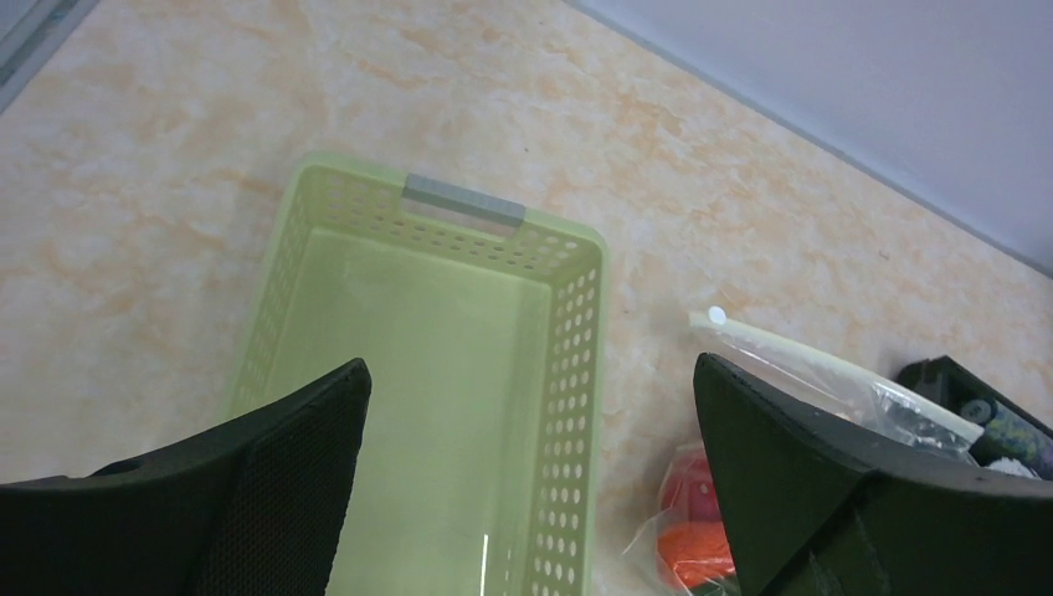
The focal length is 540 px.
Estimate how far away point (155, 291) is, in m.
0.34
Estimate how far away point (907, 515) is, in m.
0.06
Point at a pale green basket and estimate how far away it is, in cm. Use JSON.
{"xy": [432, 279], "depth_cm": 40.8}
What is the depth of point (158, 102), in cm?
37.5
